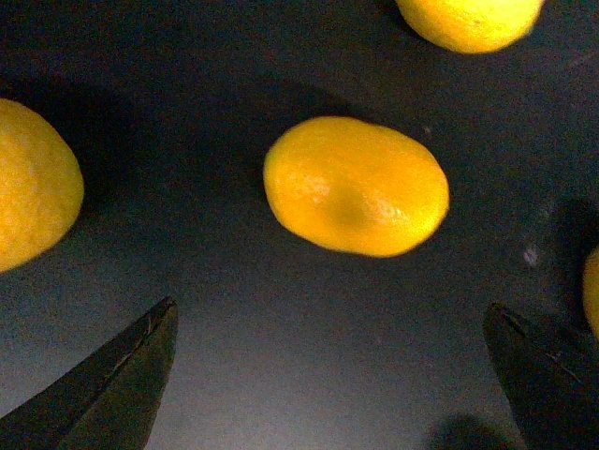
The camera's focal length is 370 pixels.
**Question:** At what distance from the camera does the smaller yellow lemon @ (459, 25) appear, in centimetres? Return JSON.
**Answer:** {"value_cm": 16.9}

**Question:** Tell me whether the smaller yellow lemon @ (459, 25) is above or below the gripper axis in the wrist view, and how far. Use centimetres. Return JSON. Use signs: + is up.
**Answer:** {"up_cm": 6.6}

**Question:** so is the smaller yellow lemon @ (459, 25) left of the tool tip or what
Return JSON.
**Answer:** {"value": false}

